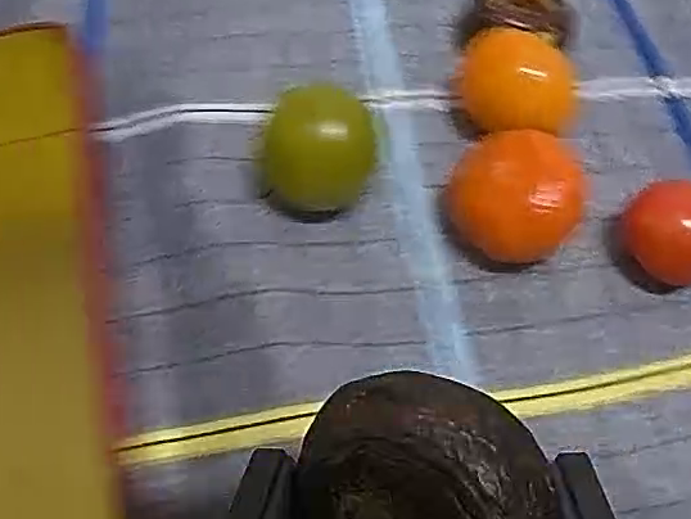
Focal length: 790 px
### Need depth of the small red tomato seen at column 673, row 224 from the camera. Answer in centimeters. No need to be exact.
~21 centimeters

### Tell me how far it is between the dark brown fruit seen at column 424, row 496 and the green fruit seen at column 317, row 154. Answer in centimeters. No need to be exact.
~13 centimeters

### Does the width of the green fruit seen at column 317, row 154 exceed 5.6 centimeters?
no

